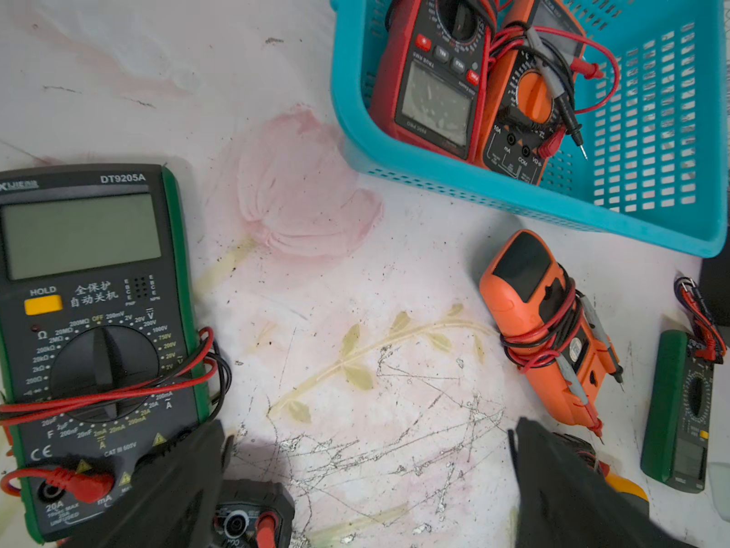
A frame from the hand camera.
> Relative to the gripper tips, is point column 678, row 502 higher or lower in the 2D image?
lower
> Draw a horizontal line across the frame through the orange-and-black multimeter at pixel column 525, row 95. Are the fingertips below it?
yes
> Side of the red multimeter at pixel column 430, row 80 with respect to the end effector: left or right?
right
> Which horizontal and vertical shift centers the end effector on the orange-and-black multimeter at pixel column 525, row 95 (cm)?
right by 13.4 / up by 9.2
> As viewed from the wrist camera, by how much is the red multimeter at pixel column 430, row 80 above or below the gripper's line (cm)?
up by 10.0
